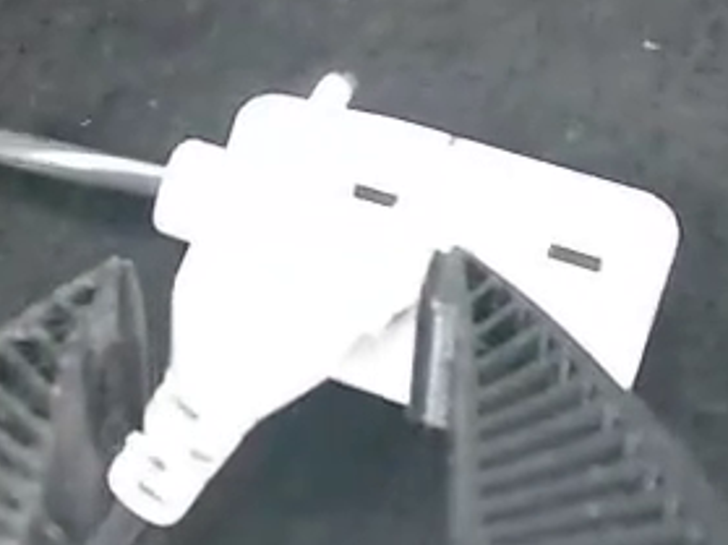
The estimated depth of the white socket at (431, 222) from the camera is 12.9 cm.
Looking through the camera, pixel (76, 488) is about 10.9 cm away.
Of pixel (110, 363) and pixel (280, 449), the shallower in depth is pixel (110, 363).
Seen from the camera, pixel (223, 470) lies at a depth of 14.8 cm.
